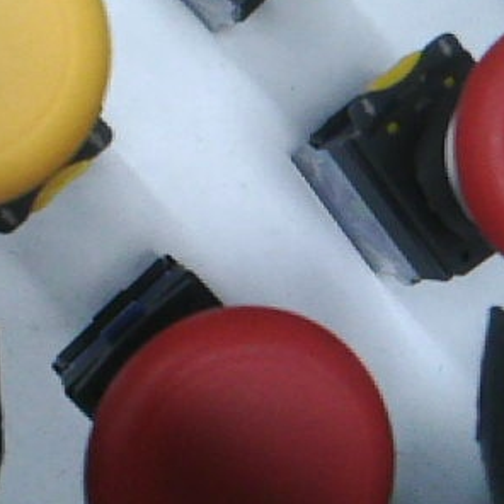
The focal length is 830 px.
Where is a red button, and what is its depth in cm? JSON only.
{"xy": [242, 458], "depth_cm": 9.9}
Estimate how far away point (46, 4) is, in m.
0.096
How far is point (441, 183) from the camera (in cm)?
12.9
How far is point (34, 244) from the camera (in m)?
0.168
